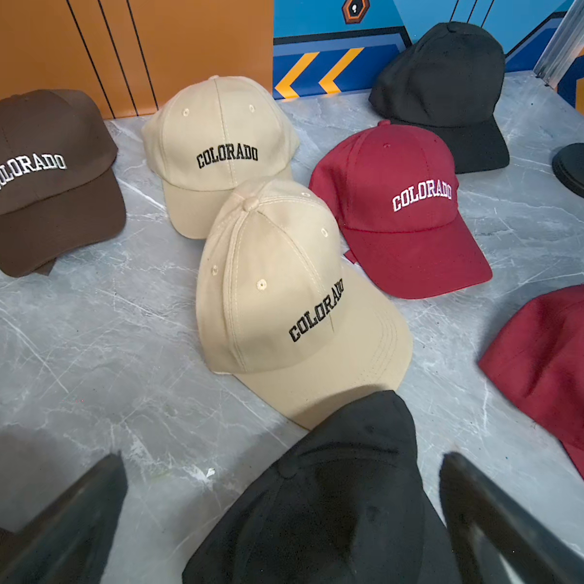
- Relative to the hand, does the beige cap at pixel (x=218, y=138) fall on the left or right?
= left
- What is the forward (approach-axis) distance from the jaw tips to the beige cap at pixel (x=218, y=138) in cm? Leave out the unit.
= 36.9
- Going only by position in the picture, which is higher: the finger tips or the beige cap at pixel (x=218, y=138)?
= the beige cap at pixel (x=218, y=138)
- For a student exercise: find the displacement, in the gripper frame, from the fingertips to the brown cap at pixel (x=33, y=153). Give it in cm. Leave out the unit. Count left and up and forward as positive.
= [28.1, 4.7, 32.7]
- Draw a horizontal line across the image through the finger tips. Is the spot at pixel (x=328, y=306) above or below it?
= above
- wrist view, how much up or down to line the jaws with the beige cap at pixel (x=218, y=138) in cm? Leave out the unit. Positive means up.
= 5.7
